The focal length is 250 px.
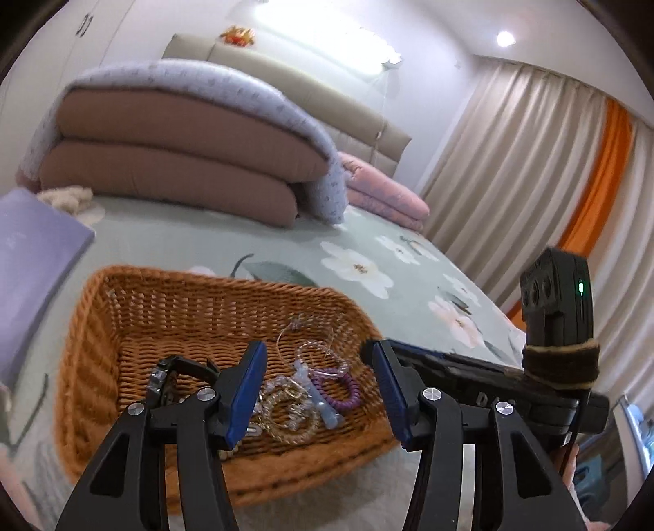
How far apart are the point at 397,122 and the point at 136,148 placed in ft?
6.58

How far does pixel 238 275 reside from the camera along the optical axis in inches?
13.86

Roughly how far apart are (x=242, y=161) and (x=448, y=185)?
2.00 m

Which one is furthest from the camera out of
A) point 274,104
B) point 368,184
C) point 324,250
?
point 368,184

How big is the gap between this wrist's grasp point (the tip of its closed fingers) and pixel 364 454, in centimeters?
9.1

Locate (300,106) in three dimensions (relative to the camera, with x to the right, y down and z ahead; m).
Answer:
(-0.132, -1.074, 1.296)

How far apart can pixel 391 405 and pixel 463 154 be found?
2.33 meters

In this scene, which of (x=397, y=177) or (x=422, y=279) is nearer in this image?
(x=422, y=279)

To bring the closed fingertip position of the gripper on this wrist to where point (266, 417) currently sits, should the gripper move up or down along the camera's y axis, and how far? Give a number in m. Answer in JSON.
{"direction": "down", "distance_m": 0.076}

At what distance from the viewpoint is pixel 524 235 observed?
1318mm

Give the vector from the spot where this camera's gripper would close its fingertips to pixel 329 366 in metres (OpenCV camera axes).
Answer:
(0.009, 0.060, 0.134)

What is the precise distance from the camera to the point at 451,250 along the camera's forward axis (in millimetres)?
1822

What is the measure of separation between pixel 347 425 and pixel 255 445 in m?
0.09

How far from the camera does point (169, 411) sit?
0.220 feet

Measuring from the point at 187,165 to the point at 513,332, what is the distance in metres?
1.15

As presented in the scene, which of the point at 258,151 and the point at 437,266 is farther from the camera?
the point at 437,266

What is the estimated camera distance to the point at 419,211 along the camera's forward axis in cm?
138.2

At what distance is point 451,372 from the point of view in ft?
0.39

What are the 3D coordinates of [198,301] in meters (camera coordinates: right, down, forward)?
(-0.114, 0.020, 0.214)

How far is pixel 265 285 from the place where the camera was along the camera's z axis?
25.2 cm

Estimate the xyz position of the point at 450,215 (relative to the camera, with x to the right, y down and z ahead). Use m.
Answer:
(1.058, -0.532, 1.840)

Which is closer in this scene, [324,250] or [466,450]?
[466,450]

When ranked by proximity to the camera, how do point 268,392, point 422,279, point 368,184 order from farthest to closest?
point 368,184
point 422,279
point 268,392

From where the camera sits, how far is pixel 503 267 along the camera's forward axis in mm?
1452

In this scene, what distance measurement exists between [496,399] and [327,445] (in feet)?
0.49

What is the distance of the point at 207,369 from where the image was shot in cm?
15.6

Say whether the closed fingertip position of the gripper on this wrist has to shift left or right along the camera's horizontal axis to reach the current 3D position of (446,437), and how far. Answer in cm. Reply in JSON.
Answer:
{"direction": "right", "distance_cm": 3.6}
